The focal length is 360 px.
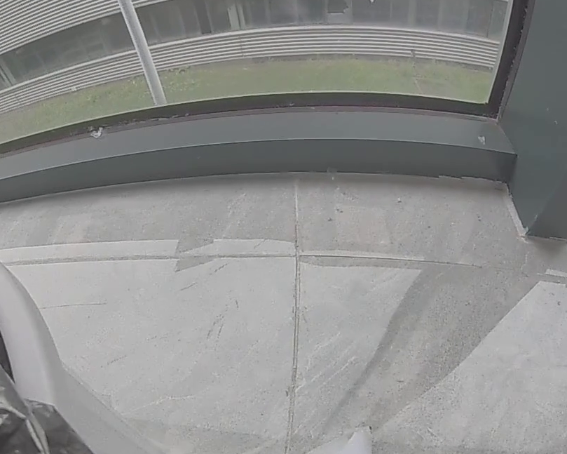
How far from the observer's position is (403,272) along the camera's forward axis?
14.92 inches

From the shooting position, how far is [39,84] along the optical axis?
1.404 feet

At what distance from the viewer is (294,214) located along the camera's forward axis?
42.5cm

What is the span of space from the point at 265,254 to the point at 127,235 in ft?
0.532

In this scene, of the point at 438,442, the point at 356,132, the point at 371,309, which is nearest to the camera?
the point at 438,442

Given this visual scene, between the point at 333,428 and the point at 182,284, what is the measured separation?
199 millimetres

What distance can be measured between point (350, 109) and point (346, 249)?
18.1 cm

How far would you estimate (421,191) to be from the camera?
0.452 metres

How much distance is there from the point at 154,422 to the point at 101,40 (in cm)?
43.7

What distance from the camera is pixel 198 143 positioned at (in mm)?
438

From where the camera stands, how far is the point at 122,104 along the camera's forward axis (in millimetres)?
473

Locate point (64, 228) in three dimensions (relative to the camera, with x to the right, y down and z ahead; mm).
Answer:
(-273, -12, 420)

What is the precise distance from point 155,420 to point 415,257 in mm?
301

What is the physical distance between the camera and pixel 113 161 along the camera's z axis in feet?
1.442

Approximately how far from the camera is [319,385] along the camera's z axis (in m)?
0.300

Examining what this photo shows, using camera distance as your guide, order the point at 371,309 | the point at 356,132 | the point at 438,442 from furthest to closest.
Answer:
the point at 356,132 → the point at 371,309 → the point at 438,442

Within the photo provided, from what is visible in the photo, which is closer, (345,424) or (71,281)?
(345,424)

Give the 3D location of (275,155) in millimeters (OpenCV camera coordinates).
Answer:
(-7, -82, 451)

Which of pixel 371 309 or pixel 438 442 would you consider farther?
pixel 371 309

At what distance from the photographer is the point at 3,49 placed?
38.1 centimetres

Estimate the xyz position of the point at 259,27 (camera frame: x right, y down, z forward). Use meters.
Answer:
(-0.012, -0.226, 0.423)

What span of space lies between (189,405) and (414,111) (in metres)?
0.424
